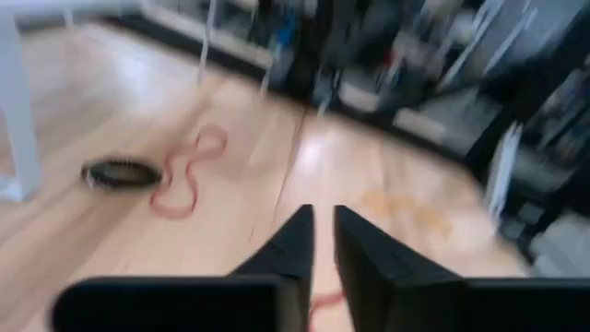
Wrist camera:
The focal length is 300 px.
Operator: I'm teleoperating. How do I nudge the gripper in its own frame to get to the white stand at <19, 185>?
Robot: Left 20.1 cm; down 2.5 cm; forward 8.9 cm
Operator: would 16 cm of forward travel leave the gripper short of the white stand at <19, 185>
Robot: Nope
